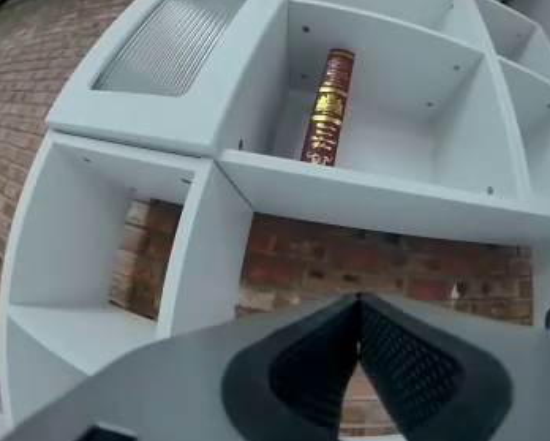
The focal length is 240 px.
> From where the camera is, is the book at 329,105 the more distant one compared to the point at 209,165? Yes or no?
Yes
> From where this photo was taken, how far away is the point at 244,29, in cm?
27.5 cm
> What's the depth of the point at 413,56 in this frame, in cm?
32.8 cm
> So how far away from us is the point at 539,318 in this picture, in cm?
33.8 cm
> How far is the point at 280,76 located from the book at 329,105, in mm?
156 mm
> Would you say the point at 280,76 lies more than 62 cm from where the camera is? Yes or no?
No
